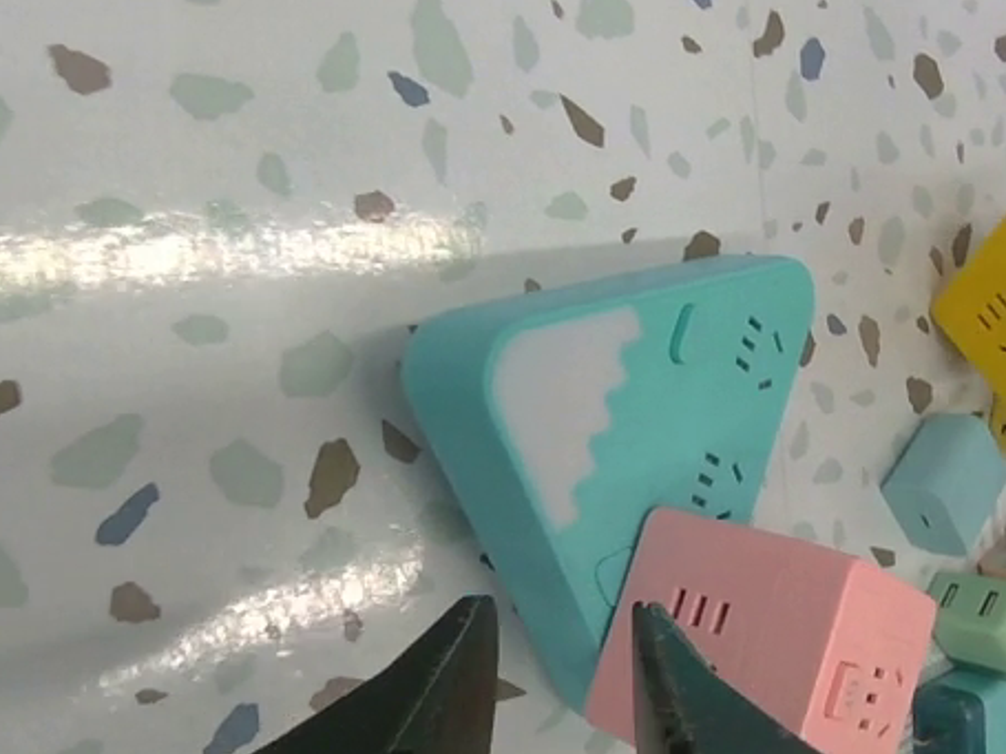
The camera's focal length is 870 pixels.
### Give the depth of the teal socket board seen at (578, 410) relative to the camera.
202 mm

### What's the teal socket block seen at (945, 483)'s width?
44 mm

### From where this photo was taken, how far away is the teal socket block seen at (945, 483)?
335 mm

